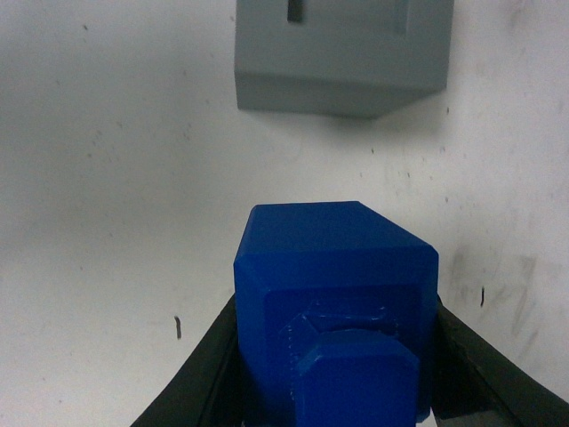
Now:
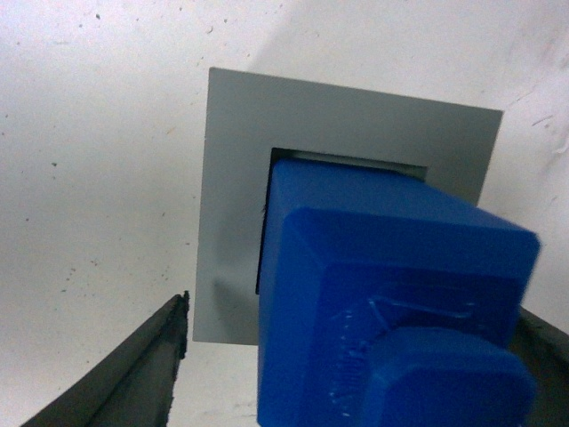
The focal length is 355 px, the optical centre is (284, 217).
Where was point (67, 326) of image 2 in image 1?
[90, 194]
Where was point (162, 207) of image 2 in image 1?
[183, 68]
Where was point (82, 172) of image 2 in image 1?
[110, 36]
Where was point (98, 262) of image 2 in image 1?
[123, 124]
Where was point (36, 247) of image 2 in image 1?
[64, 111]
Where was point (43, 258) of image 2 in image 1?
[70, 122]
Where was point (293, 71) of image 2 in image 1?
out of view
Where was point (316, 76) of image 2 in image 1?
out of view
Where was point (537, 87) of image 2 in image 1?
out of view
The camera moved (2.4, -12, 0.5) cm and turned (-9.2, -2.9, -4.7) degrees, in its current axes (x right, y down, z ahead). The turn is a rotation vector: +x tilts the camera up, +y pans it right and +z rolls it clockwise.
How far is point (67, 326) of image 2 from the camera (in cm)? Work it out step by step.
In image 1: (90, 194)
Lens distortion: small
Without the rotation = (90, 194) rotated by (9.2, 2.9, 4.7) degrees = (113, 122)
Shift in y = 122 - 326 = -204 px
Pixels from centre = 122 - 217 = -95 px
Depth = (focal length * move down - pixels from centre * move ahead) / shift = (355 * (-12) - (-95) * 0.5) / (-204) = (-4260 - (-47.5)) / (-204) = -4212.5 / (-204) = 20.6 cm
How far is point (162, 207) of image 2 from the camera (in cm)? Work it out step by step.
In image 1: (183, 68)
Lens distortion: small
Without the rotation = (183, 68) rotated by (9.2, 2.9, 4.7) degrees = (210, -10)
Shift in y = -10 - 207 = -217 px
Pixels from centre = -10 - 217 = -227 px
Depth = (focal length * move down - pixels from centre * move ahead) / shift = (355 * (-12) - (-227) * 0.5) / (-217) = (-4260 - (-113.5)) / (-217) = -4146.5 / (-217) = 19.1 cm
